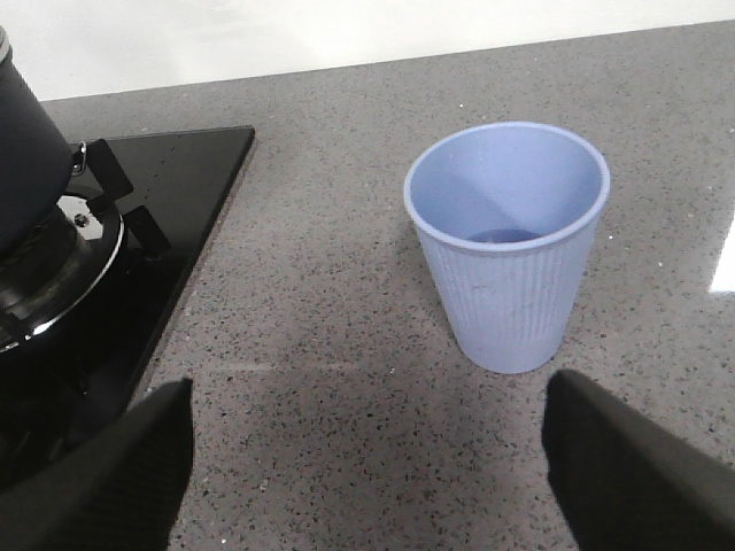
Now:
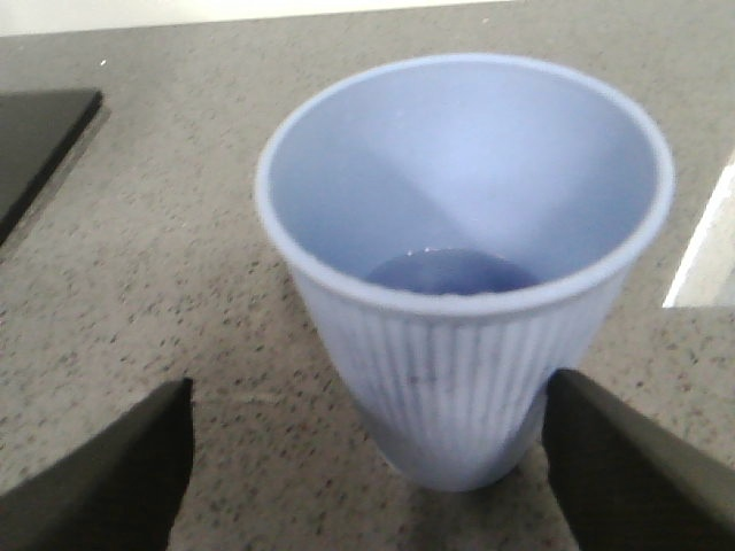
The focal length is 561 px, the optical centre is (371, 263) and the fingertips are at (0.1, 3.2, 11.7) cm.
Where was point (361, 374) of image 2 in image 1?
[448, 286]
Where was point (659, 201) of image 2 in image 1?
[603, 192]
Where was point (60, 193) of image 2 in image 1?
[237, 200]
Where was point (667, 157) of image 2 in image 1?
[607, 170]
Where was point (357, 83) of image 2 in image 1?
[454, 138]
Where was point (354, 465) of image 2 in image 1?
[450, 354]
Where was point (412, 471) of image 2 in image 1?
[481, 355]
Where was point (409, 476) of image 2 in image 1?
[484, 359]
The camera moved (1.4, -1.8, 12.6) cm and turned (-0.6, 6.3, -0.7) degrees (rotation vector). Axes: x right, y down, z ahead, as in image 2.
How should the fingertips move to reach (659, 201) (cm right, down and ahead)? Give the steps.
In image 1: (603, 192)
Lens distortion: small
Corrected for the turn = (603, 192) rotated by (0.6, -6.3, 0.7) degrees = (535, 191)
Disparity in x = 535 − 659 = -124 px
Pixels from centre = 535 − 371 = 164 px
Depth = (focal length × move right − pixels from centre × move ahead) ÷ disparity = (561 × 1.4 − 164 × 12.6) ÷ (-124) = (785.4 − 2066.4) ÷ (-124) = -1281 ÷ (-124) = 10.3 cm
Right of the camera = (x − centre x) × depth ÷ focal length = (659 − 371) × 10.3 ÷ 561 = 5.3 cm
Down from the camera = (y − centre y) × depth ÷ focal length = (201 − 263) × 10.3 ÷ 561 = -1.1 cm
Offset = (right, down, depth) − fingertips = (5.3, -1.1, 10.3) − (0.1, 3.2, 11.7) = (5.2, -4.3, -1.4) cm
If I closed now, would that point be between the fingertips? no
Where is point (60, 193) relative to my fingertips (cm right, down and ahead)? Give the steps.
In image 1: (237, 200)
Lens distortion: small
Corrected for the turn = (237, 200) rotated by (0.6, -6.3, 0.7) degrees = (170, 190)
Disparity in x = 170 − 60 = 110 px
Pixels from centre = 170 − 371 = -201 px
Depth = (focal length × move right − pixels from centre × move ahead) ÷ disparity = (561 × 1.4 − (-201) × 12.6) ÷ 110 = (785.4 − (-2532.6)) ÷ 110 = 3318 ÷ 110 = 30.2 cm
Right of the camera ≈ -16.6 cm
Down from the camera ≈ -3.7 cm
Offset = (right, down, depth) − fingertips = (-16.6, -3.7, 30.2) − (0.1, 3.2, 11.7) = (-16.7, -6.9, 18.5) cm
If I closed now, would that point be between the fingertips? no
